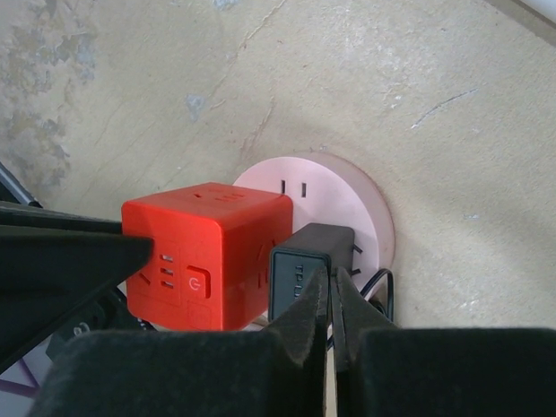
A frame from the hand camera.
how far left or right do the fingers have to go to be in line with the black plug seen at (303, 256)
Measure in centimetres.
Left: 1.1 centimetres.

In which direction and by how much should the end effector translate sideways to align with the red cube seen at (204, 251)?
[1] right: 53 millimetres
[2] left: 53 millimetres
[2]

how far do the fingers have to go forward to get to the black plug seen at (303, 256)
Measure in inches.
0.3 inches.

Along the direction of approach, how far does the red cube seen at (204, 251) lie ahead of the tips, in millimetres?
16 millimetres.

